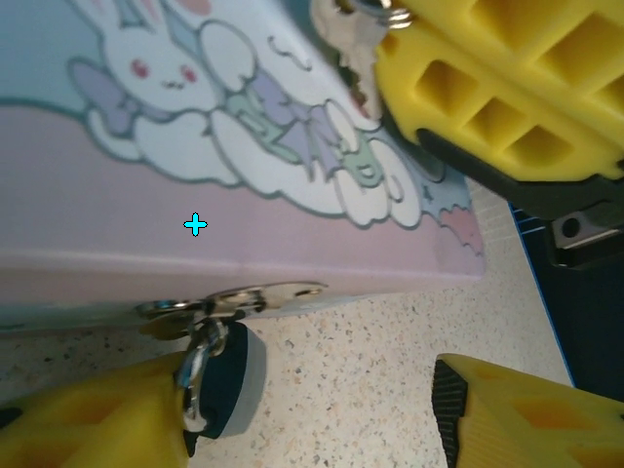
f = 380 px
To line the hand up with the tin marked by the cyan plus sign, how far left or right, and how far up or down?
1.3 cm to the left and 5.5 cm up, then it's aligned.
